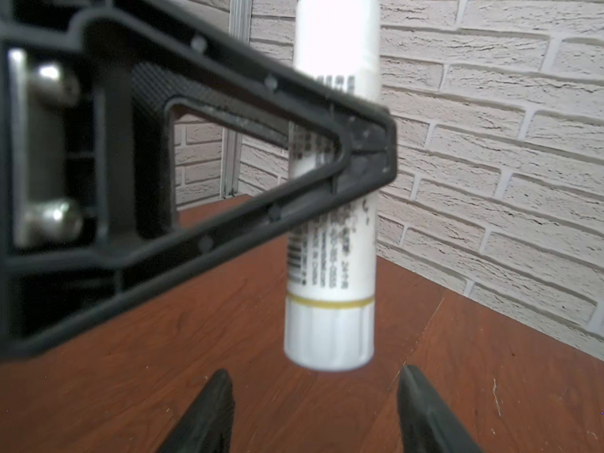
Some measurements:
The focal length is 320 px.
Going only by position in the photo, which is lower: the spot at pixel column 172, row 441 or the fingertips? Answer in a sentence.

In the photo, the spot at pixel column 172, row 441 appears lower than the fingertips.

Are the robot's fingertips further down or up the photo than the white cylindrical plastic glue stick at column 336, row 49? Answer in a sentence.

The robot's fingertips are further down in the photo.

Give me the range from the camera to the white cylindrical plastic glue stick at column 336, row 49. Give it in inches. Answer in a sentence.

In camera coordinates, the white cylindrical plastic glue stick at column 336, row 49 has a depth of 3.1 inches.

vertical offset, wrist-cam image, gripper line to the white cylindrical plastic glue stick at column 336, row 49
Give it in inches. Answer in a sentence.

The up/down offset of the white cylindrical plastic glue stick at column 336, row 49 from the tool axis, in the gripper frame, is 3.3 inches up.

